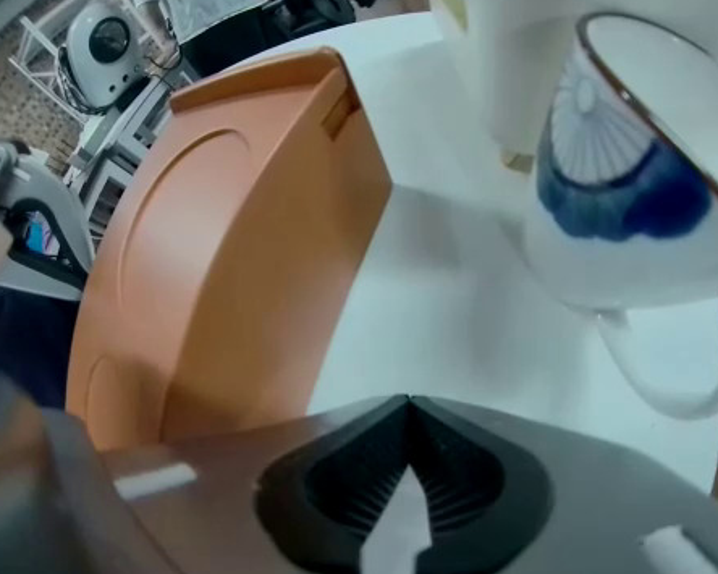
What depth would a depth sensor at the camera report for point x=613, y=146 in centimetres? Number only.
2.4

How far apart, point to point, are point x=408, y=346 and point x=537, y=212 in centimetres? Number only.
8.0

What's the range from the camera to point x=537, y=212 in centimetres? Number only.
6.2

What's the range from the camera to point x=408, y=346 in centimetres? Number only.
11.2

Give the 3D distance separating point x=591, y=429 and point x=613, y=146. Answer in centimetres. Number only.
12.0

